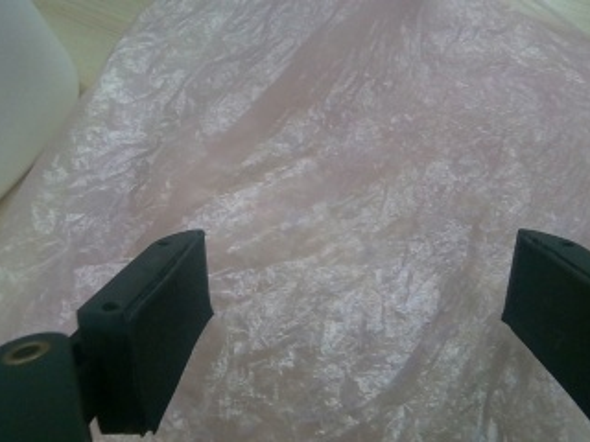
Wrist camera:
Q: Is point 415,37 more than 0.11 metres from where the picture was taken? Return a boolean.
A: true
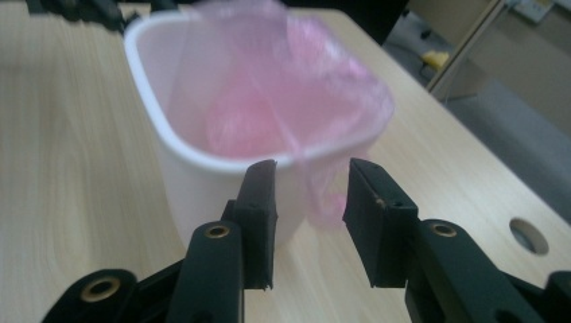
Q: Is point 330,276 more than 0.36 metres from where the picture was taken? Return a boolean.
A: false
